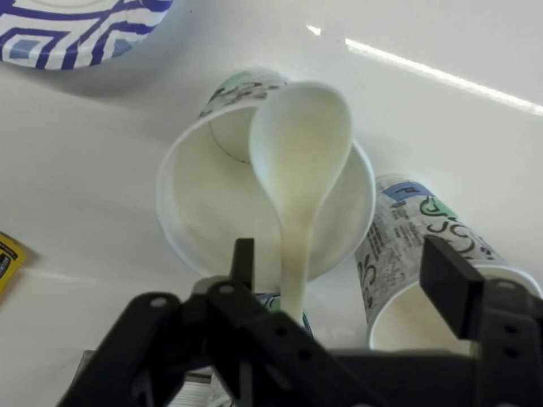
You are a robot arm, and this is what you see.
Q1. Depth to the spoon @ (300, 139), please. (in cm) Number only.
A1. 14.2

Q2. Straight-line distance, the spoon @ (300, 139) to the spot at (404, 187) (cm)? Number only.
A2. 14.4

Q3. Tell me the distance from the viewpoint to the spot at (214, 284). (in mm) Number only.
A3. 123

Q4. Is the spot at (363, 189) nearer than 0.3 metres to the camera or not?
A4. yes

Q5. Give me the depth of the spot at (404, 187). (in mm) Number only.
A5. 264

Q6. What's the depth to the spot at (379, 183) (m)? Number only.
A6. 0.278

